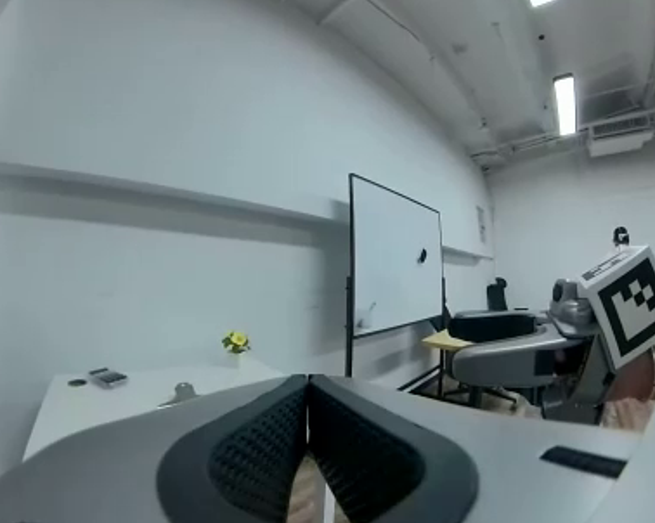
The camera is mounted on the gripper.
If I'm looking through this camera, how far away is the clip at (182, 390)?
Approx. 65.6 cm.
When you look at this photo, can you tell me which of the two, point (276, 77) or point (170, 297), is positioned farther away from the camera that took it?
Point (276, 77).
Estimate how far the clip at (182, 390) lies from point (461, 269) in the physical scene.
Approx. 335.8 cm.
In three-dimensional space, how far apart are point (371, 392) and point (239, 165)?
Approx. 119.7 cm.
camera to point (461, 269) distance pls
Approx. 322.6 cm.
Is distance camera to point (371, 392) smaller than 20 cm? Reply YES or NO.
YES.
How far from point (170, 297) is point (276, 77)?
Approx. 132.7 cm.
